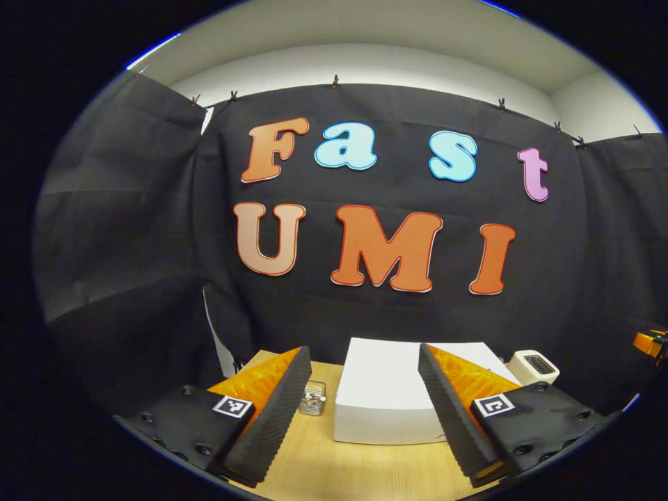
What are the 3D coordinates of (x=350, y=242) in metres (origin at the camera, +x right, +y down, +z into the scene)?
(0.054, -0.031, 0.745)

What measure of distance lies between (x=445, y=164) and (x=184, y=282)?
119.3 cm

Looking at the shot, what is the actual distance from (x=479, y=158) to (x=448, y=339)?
0.81 meters

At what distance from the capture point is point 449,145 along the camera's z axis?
0.66m

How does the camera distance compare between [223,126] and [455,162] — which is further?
[223,126]

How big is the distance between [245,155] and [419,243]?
80.9 centimetres

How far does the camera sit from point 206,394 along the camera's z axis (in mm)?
70

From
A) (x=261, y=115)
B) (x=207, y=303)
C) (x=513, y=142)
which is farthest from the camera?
(x=207, y=303)

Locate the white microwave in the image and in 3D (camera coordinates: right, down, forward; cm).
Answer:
(383, 410), at (7.9, 33.2, 29.8)

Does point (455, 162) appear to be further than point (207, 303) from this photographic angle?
No

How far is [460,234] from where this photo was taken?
2.244 feet

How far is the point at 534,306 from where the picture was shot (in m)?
0.63

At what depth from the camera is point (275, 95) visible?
0.78 meters

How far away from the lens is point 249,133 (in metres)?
0.81

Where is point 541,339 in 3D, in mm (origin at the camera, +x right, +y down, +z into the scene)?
(960, 482, 622)

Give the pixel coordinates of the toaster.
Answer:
(534, 366)

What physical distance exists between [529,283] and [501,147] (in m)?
0.66

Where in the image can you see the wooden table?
(347, 473)

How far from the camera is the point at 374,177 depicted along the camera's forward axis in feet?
2.39

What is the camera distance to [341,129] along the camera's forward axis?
740 millimetres

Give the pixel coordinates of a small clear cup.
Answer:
(314, 401)
